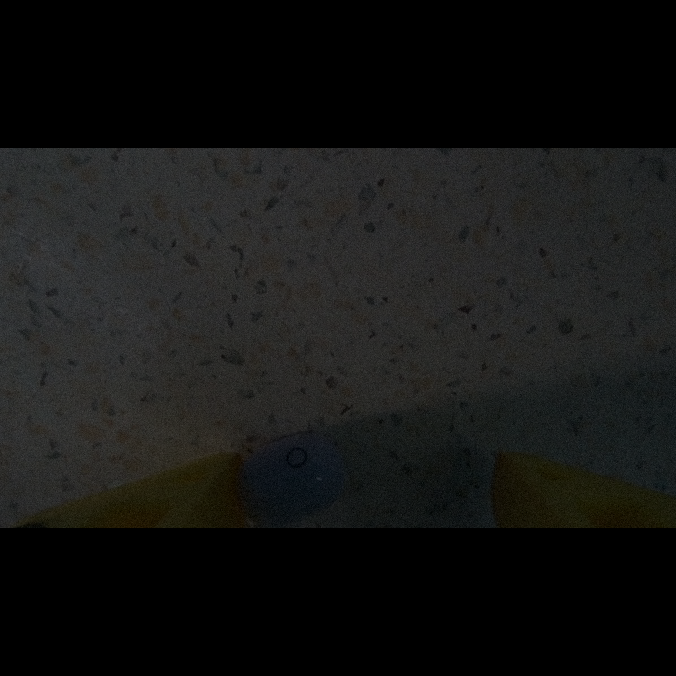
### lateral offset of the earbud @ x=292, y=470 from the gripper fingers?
Left: 15 millimetres

